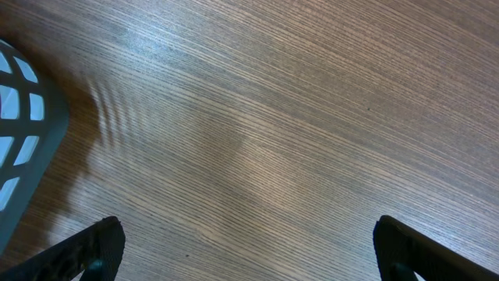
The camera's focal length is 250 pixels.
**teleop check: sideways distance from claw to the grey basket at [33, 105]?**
Left: 0.140 m.

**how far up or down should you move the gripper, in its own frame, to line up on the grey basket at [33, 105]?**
Up: 0.021 m.

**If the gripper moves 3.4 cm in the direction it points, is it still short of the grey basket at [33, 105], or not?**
Yes.

